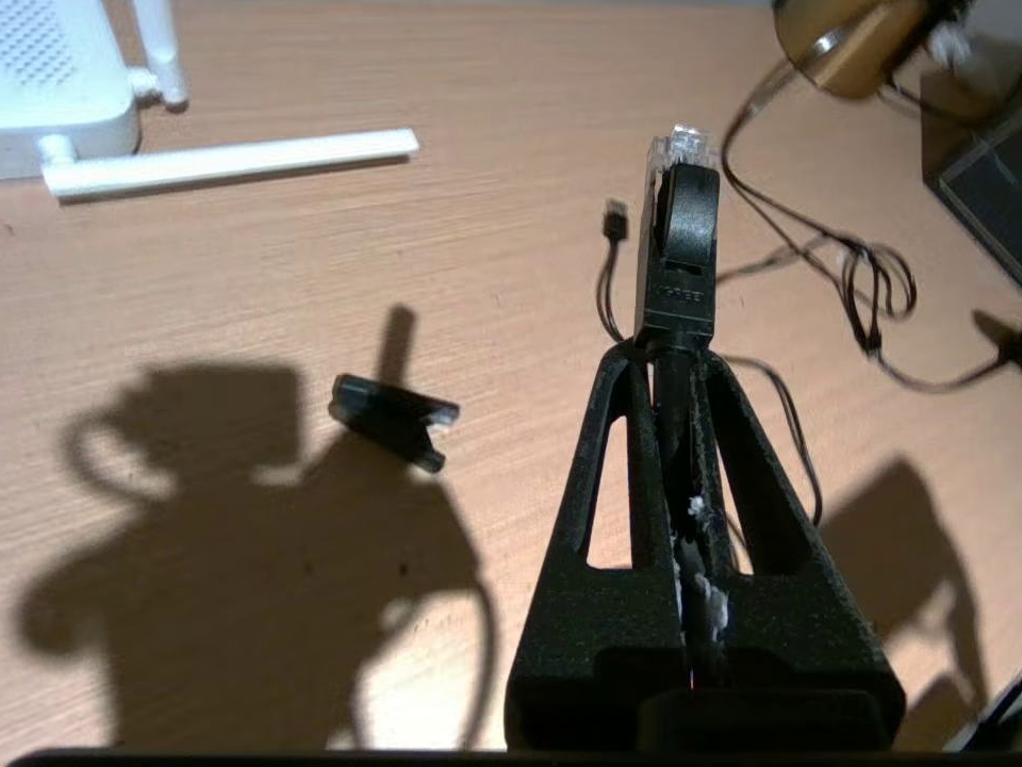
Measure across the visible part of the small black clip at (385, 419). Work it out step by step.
Real span ≈ 5.2 cm
Edges: (330, 403), (428, 433)
Span in pixels = √((428 - 330)² + (433 - 403)²) = 102 px
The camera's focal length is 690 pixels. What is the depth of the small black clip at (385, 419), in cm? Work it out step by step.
Distance = focal length × real span / span in pixels = 690 × 5.2 / 102 = 35.2 cm
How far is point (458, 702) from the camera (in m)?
0.326
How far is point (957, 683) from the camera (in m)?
0.419
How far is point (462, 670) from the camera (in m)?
0.333
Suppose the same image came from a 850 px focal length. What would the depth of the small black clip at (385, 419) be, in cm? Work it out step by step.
Distance = focal length × real span / span in pixels = 850 × 5.2 / 102 = 43.3 cm
